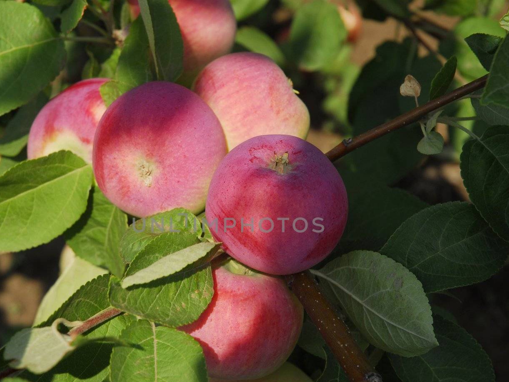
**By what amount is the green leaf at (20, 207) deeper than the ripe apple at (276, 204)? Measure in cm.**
8.1 cm

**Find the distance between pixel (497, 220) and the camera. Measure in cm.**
41.3 cm

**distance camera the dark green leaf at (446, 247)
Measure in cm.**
42.9 cm

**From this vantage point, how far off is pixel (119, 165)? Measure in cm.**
42.8 cm

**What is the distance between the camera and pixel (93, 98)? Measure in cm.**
47.3 cm

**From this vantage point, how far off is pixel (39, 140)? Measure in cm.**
48.0 cm

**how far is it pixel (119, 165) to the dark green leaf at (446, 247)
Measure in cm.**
16.4 cm

